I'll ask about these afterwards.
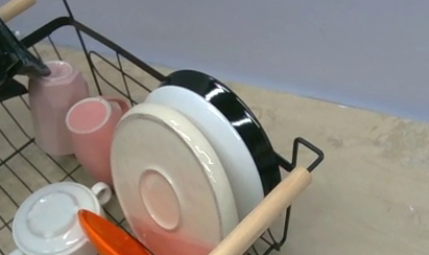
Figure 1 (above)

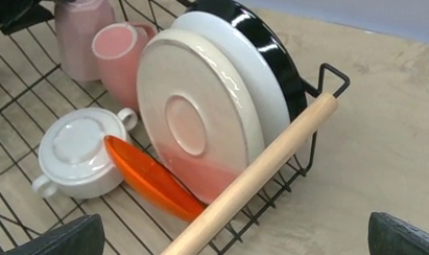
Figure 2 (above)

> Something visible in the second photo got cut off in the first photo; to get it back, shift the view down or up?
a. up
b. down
b
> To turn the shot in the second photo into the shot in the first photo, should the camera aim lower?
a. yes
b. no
b
